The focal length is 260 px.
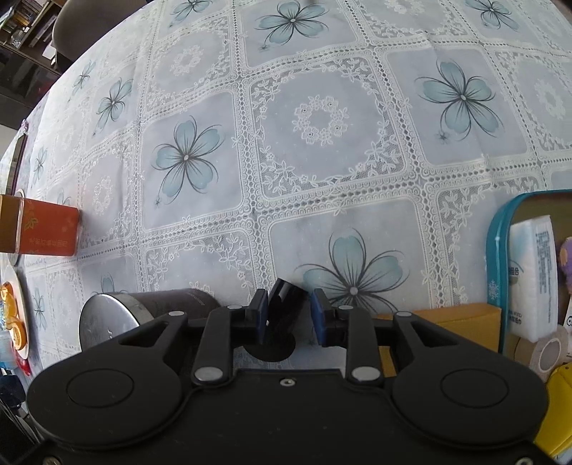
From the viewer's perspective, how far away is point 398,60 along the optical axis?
18.3cm

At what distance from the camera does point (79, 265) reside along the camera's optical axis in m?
0.257

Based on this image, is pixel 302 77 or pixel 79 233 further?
pixel 79 233

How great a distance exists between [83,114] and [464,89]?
1.602 feet

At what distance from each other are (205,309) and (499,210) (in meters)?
0.225

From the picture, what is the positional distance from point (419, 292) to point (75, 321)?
396 mm

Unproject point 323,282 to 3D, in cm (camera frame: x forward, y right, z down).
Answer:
(18.6, 2.5, 3.5)

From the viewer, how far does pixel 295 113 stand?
0.202m

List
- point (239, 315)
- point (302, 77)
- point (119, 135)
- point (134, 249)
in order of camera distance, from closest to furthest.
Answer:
point (239, 315) < point (302, 77) < point (134, 249) < point (119, 135)

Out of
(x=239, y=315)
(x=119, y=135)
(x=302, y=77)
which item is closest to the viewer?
(x=239, y=315)

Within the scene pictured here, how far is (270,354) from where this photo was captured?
162mm

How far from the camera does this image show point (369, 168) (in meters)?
0.184

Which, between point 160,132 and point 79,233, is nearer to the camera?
point 160,132

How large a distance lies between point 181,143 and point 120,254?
12.9 cm

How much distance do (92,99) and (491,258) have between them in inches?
20.09

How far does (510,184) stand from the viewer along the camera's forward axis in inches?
6.05

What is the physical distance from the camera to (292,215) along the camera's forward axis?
0.640ft

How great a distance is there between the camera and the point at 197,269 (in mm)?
212

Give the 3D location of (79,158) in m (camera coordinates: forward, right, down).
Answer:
(0.278, -0.290, -0.103)

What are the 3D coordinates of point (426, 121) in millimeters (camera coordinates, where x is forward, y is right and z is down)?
(175, 108, -87)

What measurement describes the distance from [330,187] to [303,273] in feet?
0.209

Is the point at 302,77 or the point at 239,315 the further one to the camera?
the point at 302,77

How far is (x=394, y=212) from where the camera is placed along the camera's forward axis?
0.582 feet
